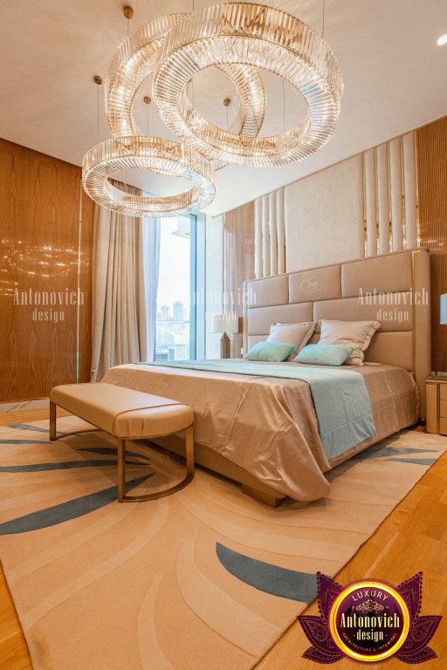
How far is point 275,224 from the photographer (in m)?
4.76

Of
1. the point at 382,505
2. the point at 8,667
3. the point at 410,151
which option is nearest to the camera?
the point at 8,667

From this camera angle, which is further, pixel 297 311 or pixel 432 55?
pixel 297 311

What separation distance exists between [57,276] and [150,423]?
336 centimetres

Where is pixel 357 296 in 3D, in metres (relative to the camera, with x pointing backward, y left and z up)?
(-3.61, -1.47, 0.43)

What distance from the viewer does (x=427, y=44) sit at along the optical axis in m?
2.49

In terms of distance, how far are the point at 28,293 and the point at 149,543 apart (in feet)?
12.0

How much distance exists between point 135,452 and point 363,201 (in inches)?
142

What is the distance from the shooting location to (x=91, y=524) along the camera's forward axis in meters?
1.47

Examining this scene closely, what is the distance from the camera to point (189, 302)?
5.96 meters

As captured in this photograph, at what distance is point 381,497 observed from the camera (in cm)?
172

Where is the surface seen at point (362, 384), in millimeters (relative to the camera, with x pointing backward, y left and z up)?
(-2289, -967, -343)

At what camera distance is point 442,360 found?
10.5 feet

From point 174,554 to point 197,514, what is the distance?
0.96 ft

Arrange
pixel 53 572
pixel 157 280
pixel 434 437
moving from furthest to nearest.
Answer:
pixel 157 280 > pixel 434 437 > pixel 53 572

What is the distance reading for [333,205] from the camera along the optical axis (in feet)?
13.4

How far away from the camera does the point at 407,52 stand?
8.38 feet

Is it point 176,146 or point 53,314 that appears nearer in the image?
point 176,146

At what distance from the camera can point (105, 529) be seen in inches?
56.6

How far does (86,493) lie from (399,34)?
12.2 ft

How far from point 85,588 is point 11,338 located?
3546 mm

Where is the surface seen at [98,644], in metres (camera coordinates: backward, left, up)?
(-0.89, 0.34, -0.84)

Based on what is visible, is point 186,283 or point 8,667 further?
point 186,283
